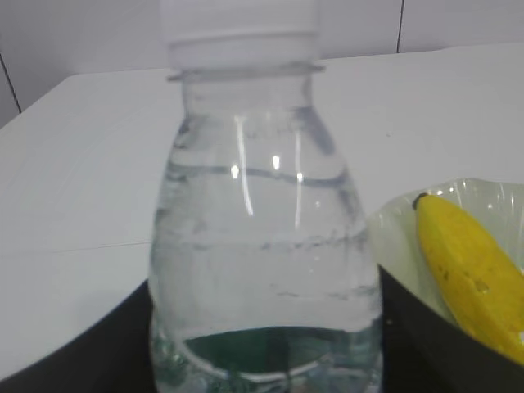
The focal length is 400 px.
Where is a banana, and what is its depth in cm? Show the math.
Location: (481, 284)
Endpoints: (443, 296), (508, 258)
Size in the image = √((508 − 443)² + (296 − 258)²) = 75 px
Real size ≈ 3.8 cm
Depth = focal length × real size / size in the image = 400 × 3.8 / 75 = 20.3 cm
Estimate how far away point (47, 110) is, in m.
0.602
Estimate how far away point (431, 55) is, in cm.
74.8
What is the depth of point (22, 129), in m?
0.536
